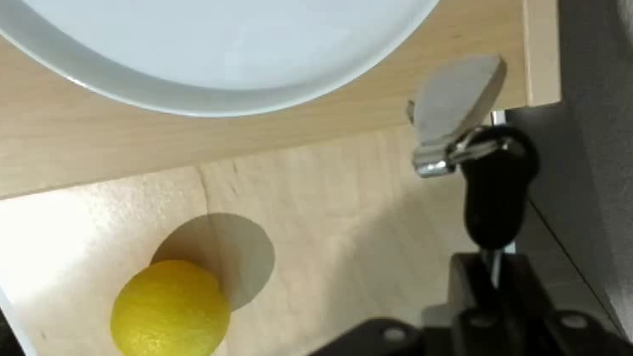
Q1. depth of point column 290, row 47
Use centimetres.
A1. approximately 32.4cm

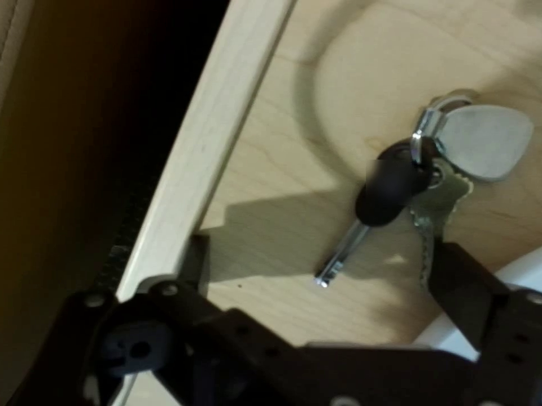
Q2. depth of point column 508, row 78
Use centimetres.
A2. approximately 14.9cm

